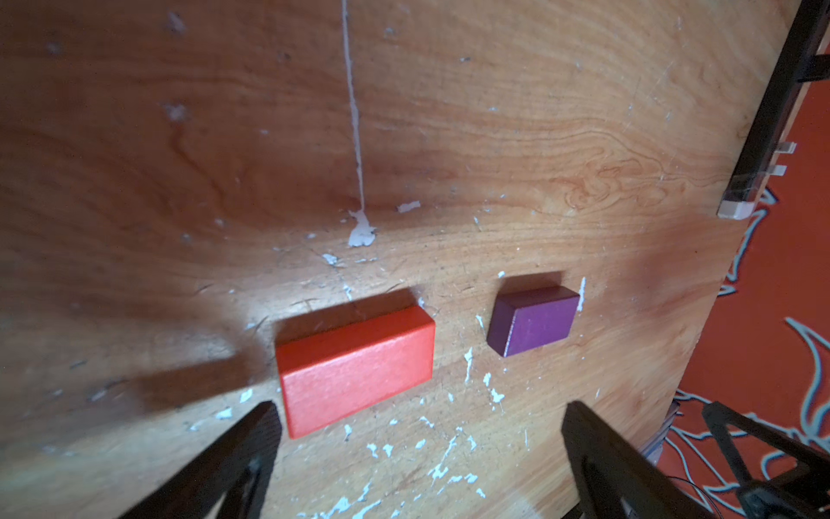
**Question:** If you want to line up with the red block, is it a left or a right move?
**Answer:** Left.

